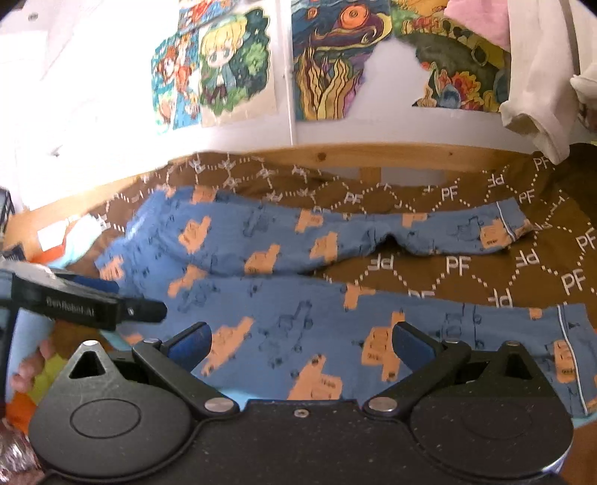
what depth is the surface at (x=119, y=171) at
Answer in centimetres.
Approximately 99.4 cm.

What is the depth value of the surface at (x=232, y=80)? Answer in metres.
The surface at (x=232, y=80) sits about 0.662 m away.

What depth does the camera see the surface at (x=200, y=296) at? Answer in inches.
It's roughly 14.9 in from the lens.

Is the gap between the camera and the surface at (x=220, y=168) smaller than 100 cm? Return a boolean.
true

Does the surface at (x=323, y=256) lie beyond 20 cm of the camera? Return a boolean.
true

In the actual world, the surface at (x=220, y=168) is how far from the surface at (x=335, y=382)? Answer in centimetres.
51.5 cm

